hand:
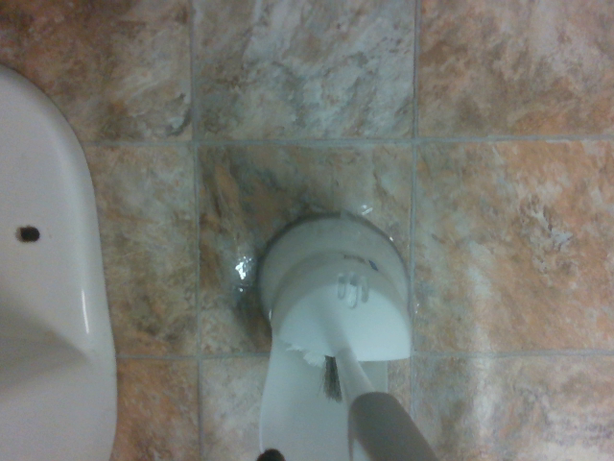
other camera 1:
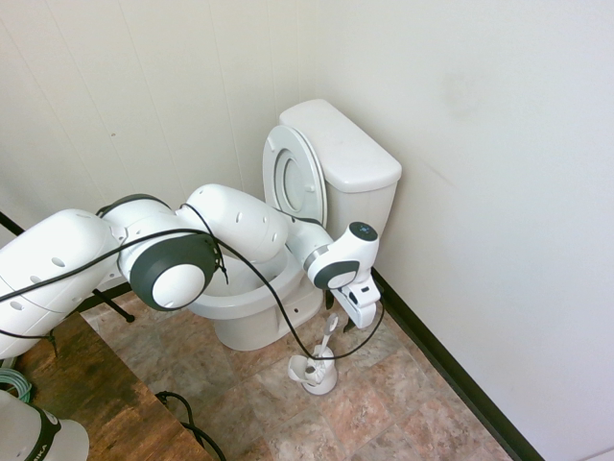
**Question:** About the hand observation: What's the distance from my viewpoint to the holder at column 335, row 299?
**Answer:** Approx. 36 centimeters

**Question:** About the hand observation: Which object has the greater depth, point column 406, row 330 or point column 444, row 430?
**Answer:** Point column 444, row 430

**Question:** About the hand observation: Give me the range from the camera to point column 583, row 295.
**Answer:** Approx. 53 centimeters

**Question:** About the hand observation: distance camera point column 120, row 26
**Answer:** Approx. 51 centimeters

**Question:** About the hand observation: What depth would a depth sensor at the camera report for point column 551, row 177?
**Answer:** Approx. 52 centimeters

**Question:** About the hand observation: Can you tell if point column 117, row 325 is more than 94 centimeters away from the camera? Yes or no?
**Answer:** No

